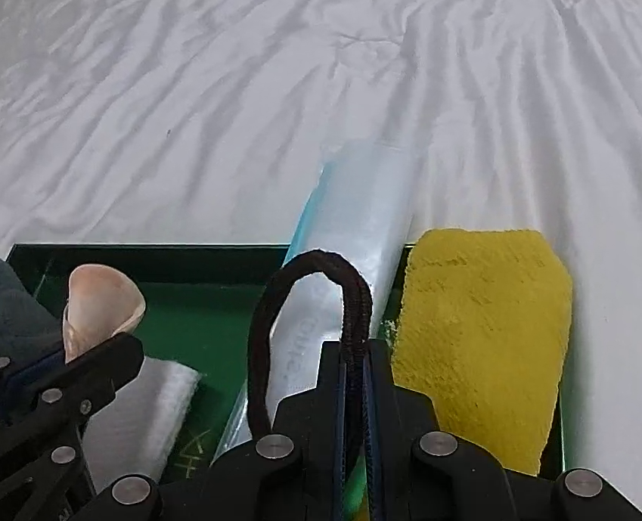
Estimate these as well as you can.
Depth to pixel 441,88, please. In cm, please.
~31.8 centimetres
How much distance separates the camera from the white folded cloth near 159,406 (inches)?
~8.2 inches
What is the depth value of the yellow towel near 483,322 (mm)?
~157 millimetres
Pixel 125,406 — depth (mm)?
~213 millimetres
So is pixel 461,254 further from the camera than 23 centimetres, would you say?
no
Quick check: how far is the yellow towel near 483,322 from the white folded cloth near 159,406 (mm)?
~150 millimetres
